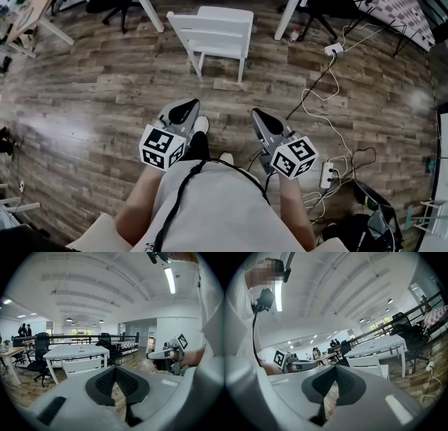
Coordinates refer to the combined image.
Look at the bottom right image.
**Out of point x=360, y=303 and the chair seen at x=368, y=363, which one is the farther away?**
Point x=360, y=303.

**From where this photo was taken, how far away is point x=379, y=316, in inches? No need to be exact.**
198 inches.

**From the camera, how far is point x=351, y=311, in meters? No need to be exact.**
4.74 meters.

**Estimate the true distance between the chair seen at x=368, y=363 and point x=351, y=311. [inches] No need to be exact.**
211 inches.

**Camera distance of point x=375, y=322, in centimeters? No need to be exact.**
552 centimeters.

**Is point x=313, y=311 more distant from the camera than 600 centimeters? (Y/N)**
N.

